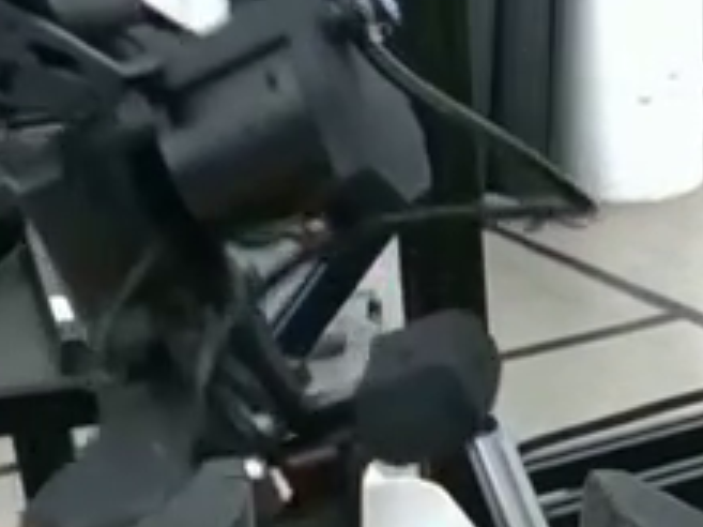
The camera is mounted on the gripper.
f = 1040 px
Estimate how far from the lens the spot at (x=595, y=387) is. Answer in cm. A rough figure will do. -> About 284cm
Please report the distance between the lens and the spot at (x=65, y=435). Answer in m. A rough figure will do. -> About 0.79m
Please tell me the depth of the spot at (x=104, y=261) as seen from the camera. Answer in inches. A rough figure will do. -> About 13in
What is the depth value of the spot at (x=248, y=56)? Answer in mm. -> About 319mm
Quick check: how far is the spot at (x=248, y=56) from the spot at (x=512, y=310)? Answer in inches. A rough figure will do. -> About 126in
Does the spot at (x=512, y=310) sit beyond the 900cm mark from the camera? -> No
